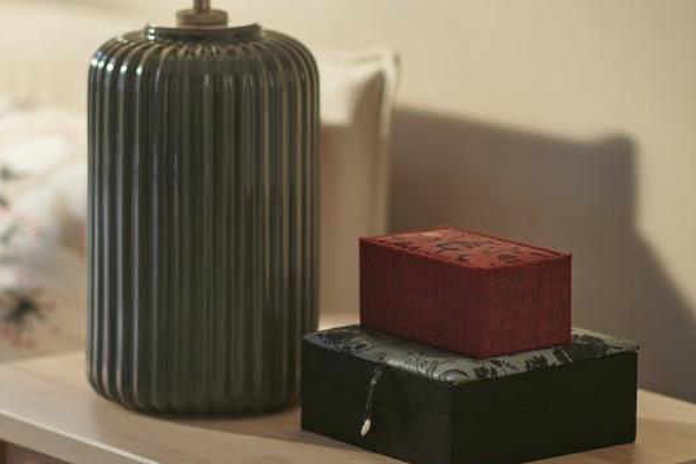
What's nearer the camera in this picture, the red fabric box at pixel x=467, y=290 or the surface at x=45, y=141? red fabric box at pixel x=467, y=290
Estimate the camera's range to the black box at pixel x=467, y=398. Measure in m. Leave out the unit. 1.5
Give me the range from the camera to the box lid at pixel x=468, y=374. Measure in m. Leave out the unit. 1.5
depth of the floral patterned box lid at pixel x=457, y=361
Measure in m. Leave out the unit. 1.5
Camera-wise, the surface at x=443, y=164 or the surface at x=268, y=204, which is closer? surface at x=268, y=204
